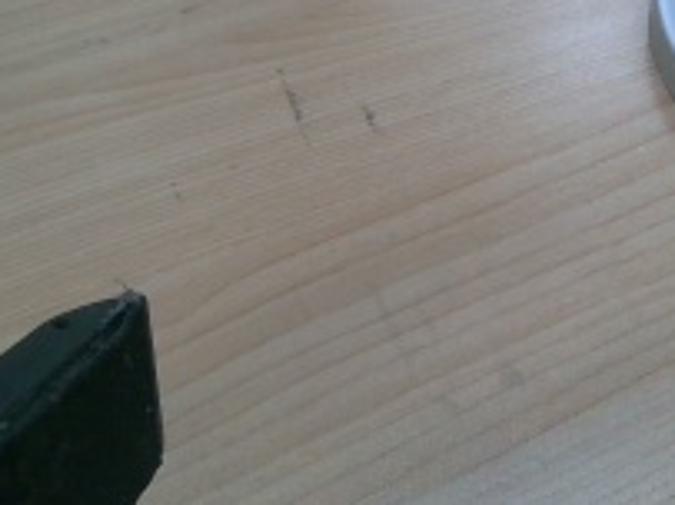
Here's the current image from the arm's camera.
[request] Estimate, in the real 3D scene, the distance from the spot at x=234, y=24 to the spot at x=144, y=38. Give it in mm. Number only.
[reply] 33
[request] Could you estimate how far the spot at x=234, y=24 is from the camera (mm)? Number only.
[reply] 274
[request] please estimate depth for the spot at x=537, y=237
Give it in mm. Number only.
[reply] 189
